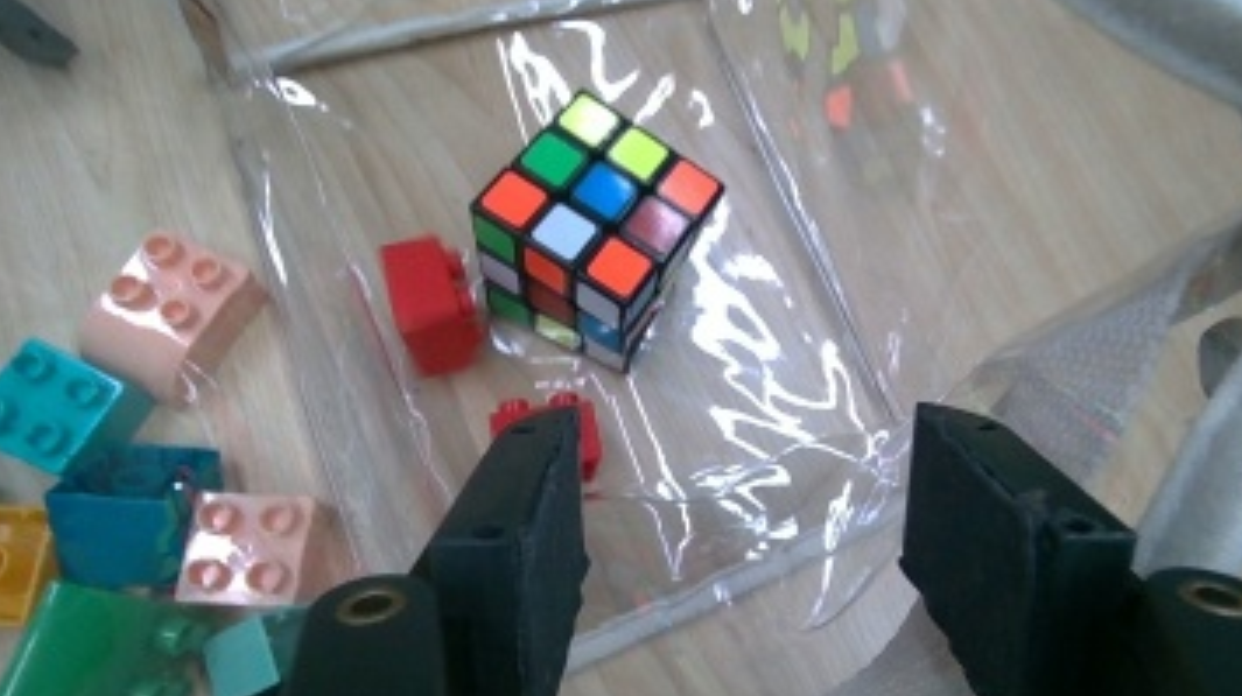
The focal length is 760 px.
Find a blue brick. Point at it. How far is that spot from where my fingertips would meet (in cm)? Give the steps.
Where the fingertips would meet: at (745, 454), depth ≈ 11.2 cm
Blue brick: at (54, 410), depth ≈ 21.7 cm
Forward = object depth - fingertip depth = 21.7 - 11.2 = 10.5 cm
Right of the fingertips ≈ -19.0 cm
Down from the fingertips ≈ -0.6 cm
Distance = √(forward² + right² + down²) = √(10.5² + (-19.0)² + (-0.6)²) = 21.7 cm
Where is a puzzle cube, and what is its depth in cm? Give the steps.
Location: (600, 201)
Edge pixels: (529, 324), (637, 127)
Apparent span = √((637 - 529)² + (324 - 127)²) = 225 px
Actual span ≈ 7.3 cm
Distance from the camera = focal length · actual span / apparent span = 760 · 7.3 / 225 = 24.7 cm
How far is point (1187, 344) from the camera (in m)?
0.327
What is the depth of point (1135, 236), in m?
0.338
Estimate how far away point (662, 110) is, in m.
0.307
